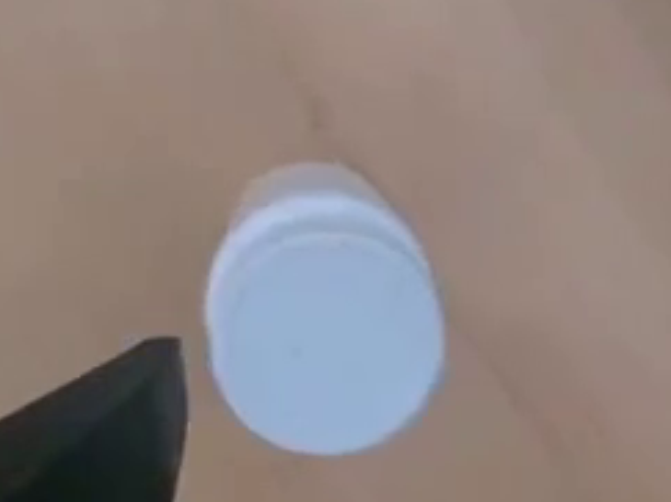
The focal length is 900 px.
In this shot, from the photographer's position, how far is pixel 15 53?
20.0 cm

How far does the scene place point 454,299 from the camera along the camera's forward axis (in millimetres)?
219

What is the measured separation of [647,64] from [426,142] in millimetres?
56

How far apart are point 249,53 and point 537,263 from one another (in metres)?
0.085

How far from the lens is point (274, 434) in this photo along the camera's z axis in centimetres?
14.3

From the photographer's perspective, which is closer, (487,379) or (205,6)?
(205,6)

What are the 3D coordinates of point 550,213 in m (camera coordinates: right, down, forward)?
(0.053, -0.009, 0.217)

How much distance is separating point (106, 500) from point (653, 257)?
170mm

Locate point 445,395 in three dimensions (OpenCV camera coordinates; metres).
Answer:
(0.028, 0.036, 0.224)

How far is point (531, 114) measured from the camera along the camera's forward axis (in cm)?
21.1

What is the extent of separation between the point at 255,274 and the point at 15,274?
0.300 ft

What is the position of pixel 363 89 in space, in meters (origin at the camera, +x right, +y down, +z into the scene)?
(0.007, -0.037, 0.207)

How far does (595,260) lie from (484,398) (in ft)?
0.145

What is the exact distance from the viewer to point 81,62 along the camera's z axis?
20.1cm

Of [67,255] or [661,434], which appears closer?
[67,255]

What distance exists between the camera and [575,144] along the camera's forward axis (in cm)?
21.4

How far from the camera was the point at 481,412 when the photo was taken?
0.740 ft

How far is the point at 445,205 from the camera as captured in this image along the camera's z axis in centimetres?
21.4

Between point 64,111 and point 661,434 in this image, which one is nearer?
point 64,111

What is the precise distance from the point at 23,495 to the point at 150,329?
0.145 meters

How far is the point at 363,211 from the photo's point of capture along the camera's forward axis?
148 mm
